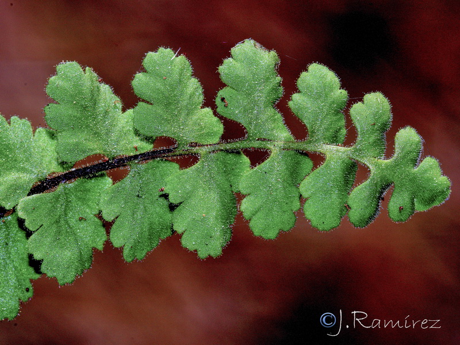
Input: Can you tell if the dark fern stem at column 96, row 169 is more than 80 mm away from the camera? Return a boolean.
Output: false
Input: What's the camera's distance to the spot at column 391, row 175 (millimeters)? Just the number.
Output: 42
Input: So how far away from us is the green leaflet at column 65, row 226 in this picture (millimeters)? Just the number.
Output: 43
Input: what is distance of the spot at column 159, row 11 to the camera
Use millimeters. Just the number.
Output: 52
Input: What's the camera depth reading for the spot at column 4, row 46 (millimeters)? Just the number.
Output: 51
